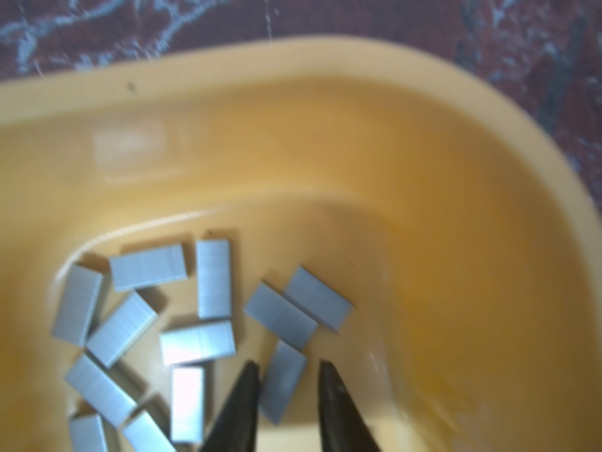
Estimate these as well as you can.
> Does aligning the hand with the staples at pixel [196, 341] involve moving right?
nope
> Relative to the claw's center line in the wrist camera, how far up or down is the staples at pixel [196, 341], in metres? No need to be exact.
up by 0.01 m
